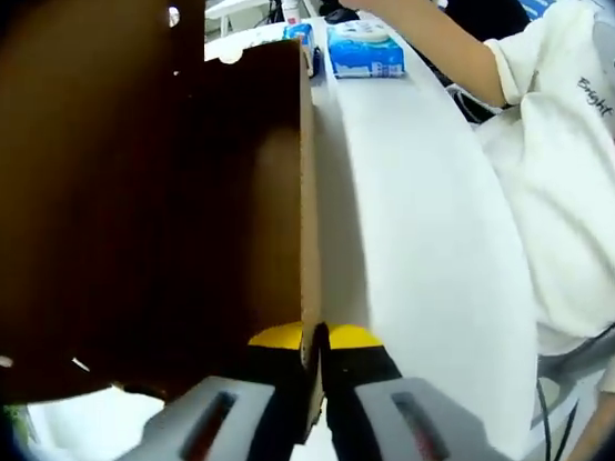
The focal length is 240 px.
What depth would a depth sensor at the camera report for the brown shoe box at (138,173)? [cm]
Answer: The camera is separated from the brown shoe box at (138,173) by 15.9 centimeters.
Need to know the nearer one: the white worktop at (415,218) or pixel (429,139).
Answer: Checking the white worktop at (415,218) against pixel (429,139), the one with less depth is the white worktop at (415,218).
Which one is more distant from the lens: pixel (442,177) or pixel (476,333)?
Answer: Comparing pixel (476,333) and pixel (442,177), the more distant object is pixel (442,177).
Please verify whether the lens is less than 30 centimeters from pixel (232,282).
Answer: Yes.
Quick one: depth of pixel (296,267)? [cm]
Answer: Pixel (296,267) has a depth from the camera of 16.9 centimeters.
